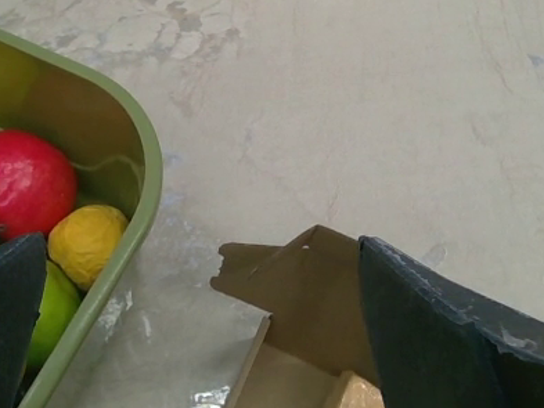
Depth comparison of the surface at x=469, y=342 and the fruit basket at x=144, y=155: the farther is the fruit basket at x=144, y=155.
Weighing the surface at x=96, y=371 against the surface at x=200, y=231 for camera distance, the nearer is the surface at x=96, y=371.
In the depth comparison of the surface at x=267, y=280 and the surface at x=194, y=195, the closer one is the surface at x=267, y=280.
